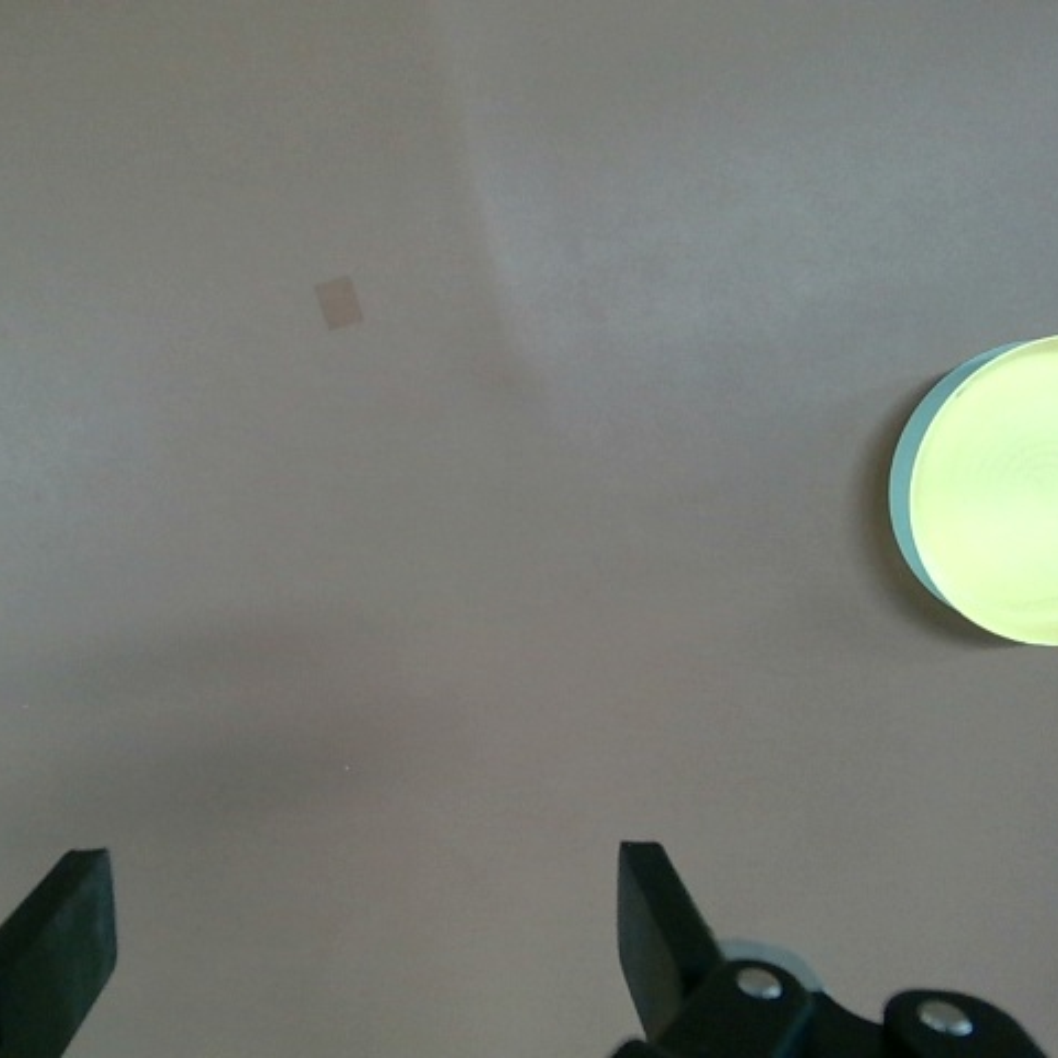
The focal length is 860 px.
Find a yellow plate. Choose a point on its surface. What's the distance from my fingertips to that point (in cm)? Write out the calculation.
Where the fingertips would meet: pixel (369, 861), depth ≈ 16.4 cm
Yellow plate: pixel (1006, 468), depth ≈ 52.9 cm
Ahead = object depth - fingertip depth = 52.9 - 16.4 = 36.5 cm
Right of the fingertips ≈ 37.5 cm
Down from the fingertips ≈ -10.6 cm
Distance = sqrt(ahead^2 + right^2 + down^2) = sqrt(36.5^2 + 37.5^2 + (-10.6)^2) = 53.4 cm
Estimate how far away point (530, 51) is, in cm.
51.5
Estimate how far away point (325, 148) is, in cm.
52.7
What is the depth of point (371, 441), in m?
0.547
